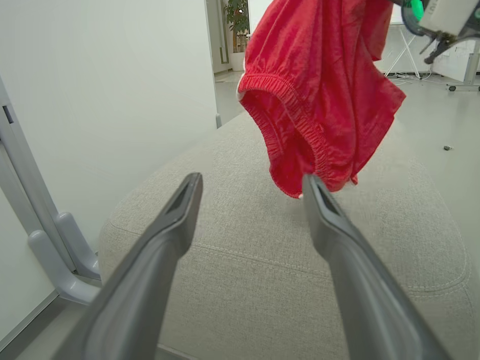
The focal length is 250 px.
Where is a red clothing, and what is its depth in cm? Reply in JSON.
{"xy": [320, 100], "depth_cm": 23.6}
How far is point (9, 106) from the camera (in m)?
0.473
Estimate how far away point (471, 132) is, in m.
1.499
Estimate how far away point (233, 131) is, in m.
0.632
